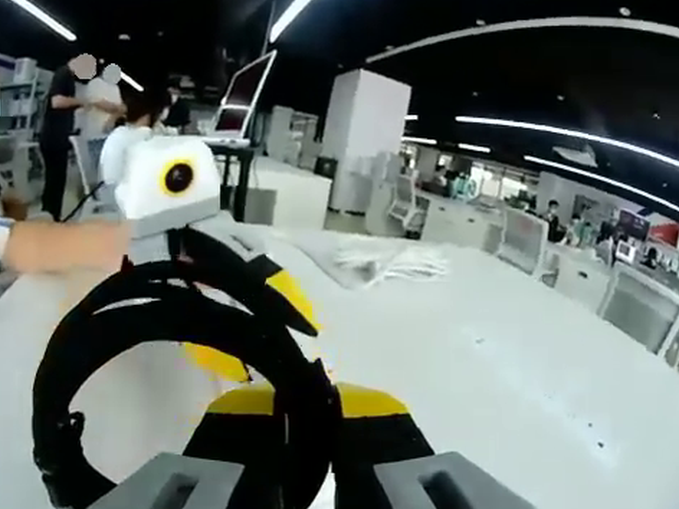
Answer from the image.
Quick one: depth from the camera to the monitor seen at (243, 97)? 28.2 inches
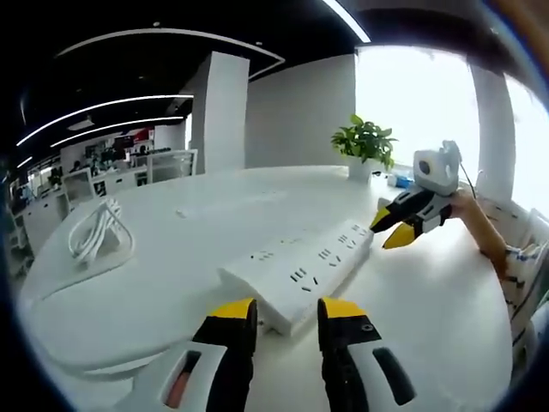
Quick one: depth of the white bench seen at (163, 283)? 6.2 inches
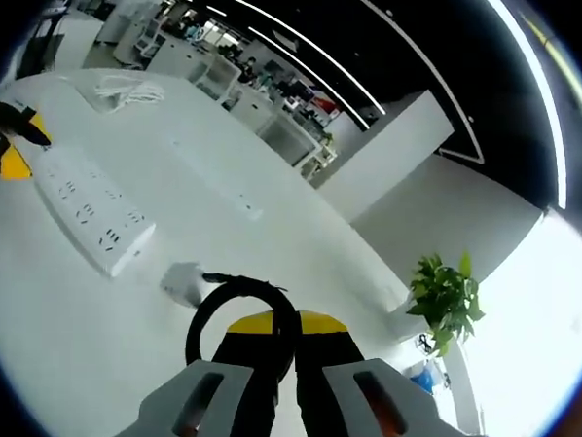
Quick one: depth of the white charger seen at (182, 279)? 6.5 inches
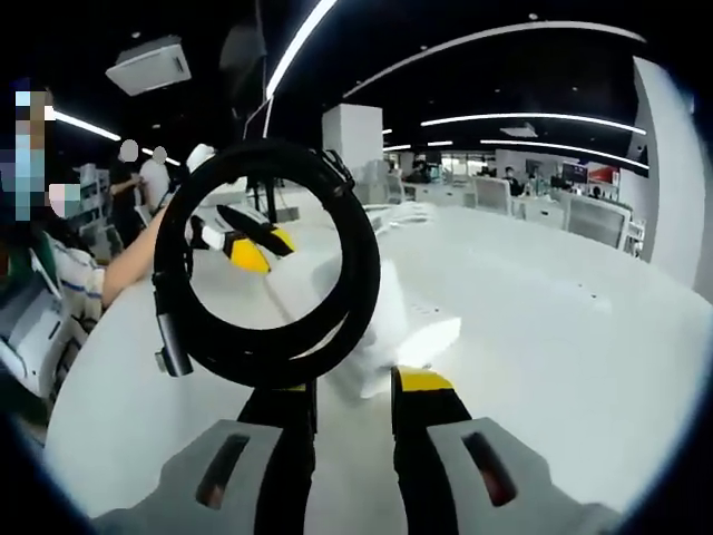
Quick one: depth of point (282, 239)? 11.7 inches
